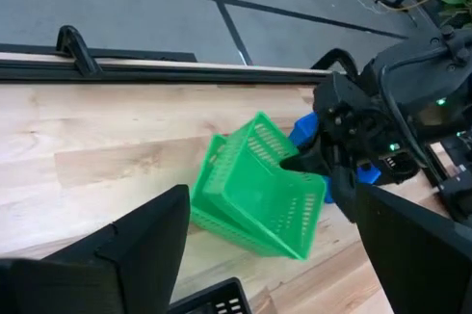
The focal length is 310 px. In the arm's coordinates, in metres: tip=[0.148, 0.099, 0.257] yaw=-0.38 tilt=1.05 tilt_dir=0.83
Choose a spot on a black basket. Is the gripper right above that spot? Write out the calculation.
Black basket: pixel (222, 299)
Where the gripper would land: (107, 296)
Gap right in the picture ≈ 0.112 m
Gap up in the picture ≈ 0.004 m
Picture right, in the arm's axes = (cos(yaw), sin(yaw)) = (cos(-0.38), sin(-0.38)) = (0.929, -0.371)
Picture up, in the arm's axes = (-sin(yaw), cos(yaw)) = (0.371, 0.929)
Move = gap right × picture right + gap up × picture up = 0.112 × (0.929, -0.371) + 0.004 × (0.371, 0.929) = (0.106, -0.038) m
Goal = tip + move = (0.148, 0.099) + (0.106, -0.038) = (0.254, 0.061) m
Distance to move = √(0.106² + (-0.038)²) = 0.113 m
Lined up (within 0.02 m)? 0.113 ≥ 0.02, so no
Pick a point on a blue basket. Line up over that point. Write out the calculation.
Blue basket: pixel (304, 126)
Where the gripper would land: (107, 296)
Gap right in the picture ≈ 0.223 m
Gap up in the picture ≈ 0.251 m
Picture right, in the arm's axes = (cos(yaw), sin(yaw)) = (cos(-0.38), sin(-0.38)) = (0.929, -0.371)
Picture up, in the arm's axes = (-sin(yaw), cos(yaw)) = (0.371, 0.929)
Move = gap right × picture right + gap up × picture up = 0.223 × (0.929, -0.371) + 0.251 × (0.371, 0.929) = (0.300, 0.150) m
Goal = tip + move = (0.148, 0.099) + (0.300, 0.150) = (0.448, 0.249) m
Distance to move = √(0.300² + 0.150²) = 0.335 m
Lined up before the move (within 0.02 m)? 0.335 ≥ 0.02, so no
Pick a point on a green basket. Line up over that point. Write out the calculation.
Green basket: pixel (264, 197)
Where the gripper would land: (107, 296)
Gap right in the picture ≈ 0.165 m
Gap up in the picture ≈ 0.129 m
Picture right, in the arm's axes = (cos(yaw), sin(yaw)) = (cos(-0.38), sin(-0.38)) = (0.929, -0.371)
Picture up, in the arm's axes = (-sin(yaw), cos(yaw)) = (0.371, 0.929)
Move = gap right × picture right + gap up × picture up = 0.165 × (0.929, -0.371) + 0.129 × (0.371, 0.929) = (0.201, 0.059) m
Goal = tip + move = (0.148, 0.099) + (0.201, 0.059) = (0.349, 0.158) m
Distance to move = √(0.201² + 0.059²) = 0.209 m
Lined up before the move (within 0.02 m)? 0.209 ≥ 0.02, so no
